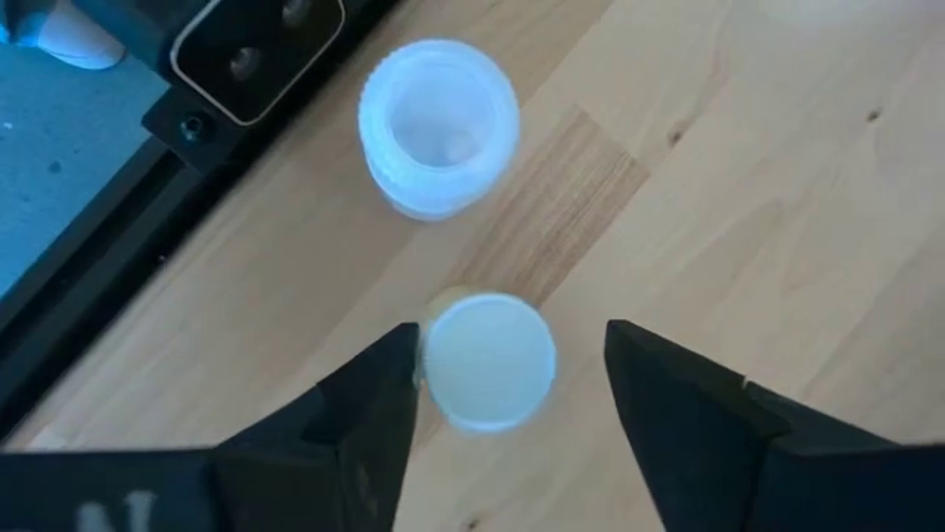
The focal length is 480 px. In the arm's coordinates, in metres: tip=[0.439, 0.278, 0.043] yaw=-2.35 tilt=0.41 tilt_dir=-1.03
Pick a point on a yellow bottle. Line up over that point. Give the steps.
Yellow bottle: at (490, 362)
Where the gripper would land: (518, 347)
Error right in the image ≈ -0.009 m
Error up in the image ≈ -0.001 m
Image right, in the arm's axes = (cos(yaw), sin(yaw)) = (cos(-2.35), sin(-2.35)) = (-0.703, -0.711)
Image up, in the arm's axes = (-sin(yaw), cos(yaw)) = (0.711, -0.703)
Move = error right × image right + error up × image up = -0.009 × (-0.703, -0.711) + (-0.001) × (0.711, -0.703) = (0.006, 0.007) m
Target = tip + move = (0.439, 0.278) + (0.006, 0.007) = (0.445, 0.285) m
Length of the move = √(0.006² + 0.007²) = 0.009 m
Lined up to begin with (within 0.02 m)? 0.009 < 0.02, so yes
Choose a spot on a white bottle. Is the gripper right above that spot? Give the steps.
White bottle: at (437, 126)
Where the gripper would land: (518, 347)
Error right in the image ≈ -0.020 m
Error up in the image ≈ 0.044 m
Image right, in the arm's axes = (cos(yaw), sin(yaw)) = (cos(-2.35), sin(-2.35)) = (-0.703, -0.711)
Image up, in the arm's axes = (-sin(yaw), cos(yaw)) = (0.711, -0.703)
Move = error right × image right + error up × image up = -0.020 × (-0.703, -0.711) + 0.044 × (0.711, -0.703) = (0.045, -0.017) m
Target = tip + move = (0.439, 0.278) + (0.045, -0.017) = (0.484, 0.261) m
Length of the move = √(0.045² + (-0.017)²) = 0.048 m
Lined up (within 0.02 m)? 0.048 ≥ 0.02, so no
